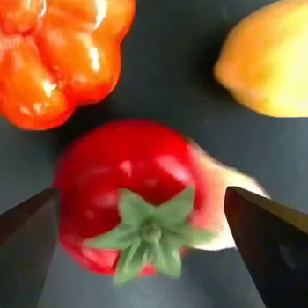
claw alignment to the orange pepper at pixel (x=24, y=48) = 4 centimetres to the left / 5 centimetres up
